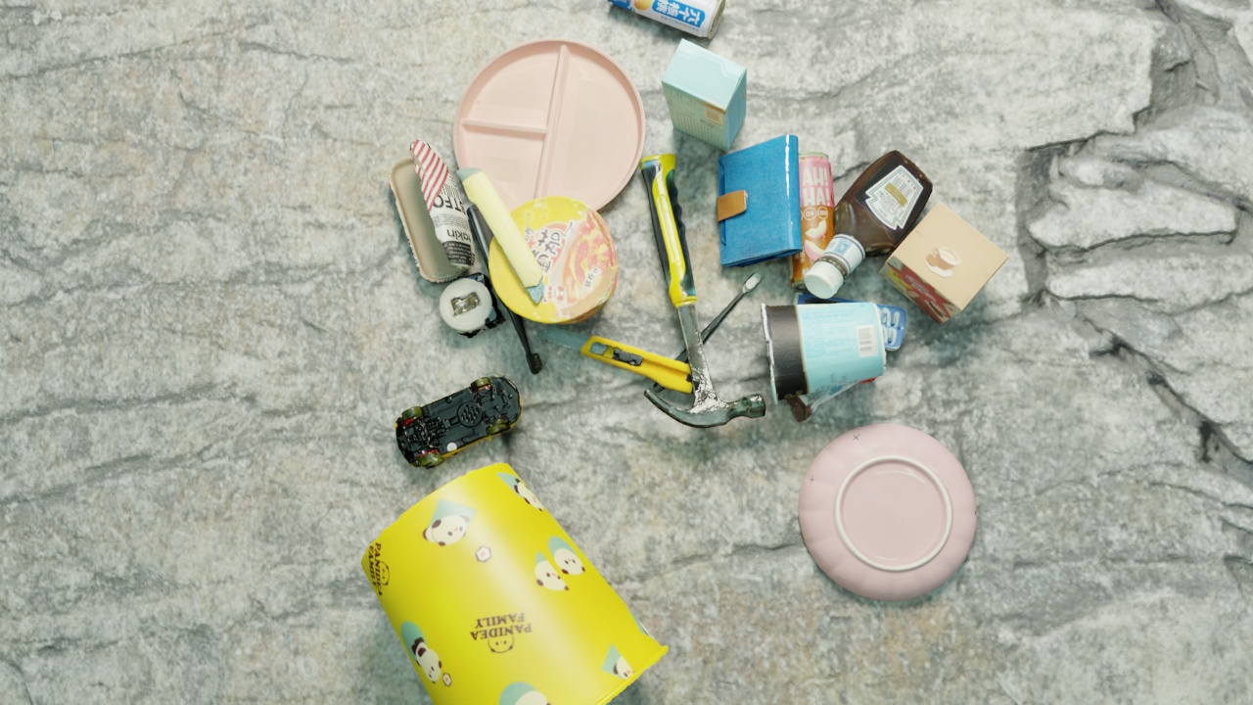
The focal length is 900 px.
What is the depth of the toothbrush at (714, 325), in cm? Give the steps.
Edges: (760, 273), (655, 389)
Real size parallel to the image plane ≈ 17.9 cm
Apparent size = √((760 − 655)² + (389 − 273)²) = 156 px
Depth = focal length × real size ÷ apparent size = 900 × 17.9 ÷ 156 = 103.3 cm
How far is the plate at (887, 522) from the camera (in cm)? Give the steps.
Edges: (798, 511), (976, 511)
Real size parallel to the image plane ≈ 19.2 cm
Apparent size = 976 − 798 = 178 px
Depth = focal length × real size ÷ apparent size = 900 × 19.2 ÷ 178 = 97.1 cm
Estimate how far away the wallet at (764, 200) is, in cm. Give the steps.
Edges: (757, 143), (761, 262)
Real size parallel to the image plane ≈ 13.2 cm
Apparent size = √((761 − 757)² + (262 − 143)²) = 119 px
Depth = focal length × real size ÷ apparent size = 900 × 13.2 ÷ 119 = 99.8 cm
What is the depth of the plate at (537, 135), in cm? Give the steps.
Edges: (453, 127), (644, 126)
Real size parallel to the image plane ≈ 22.7 cm
Apparent size = √((644 − 453)² + (127 − 126)²) = 191 px
Depth = focal length × real size ÷ apparent size = 900 × 22.7 ÷ 191 = 107.0 cm
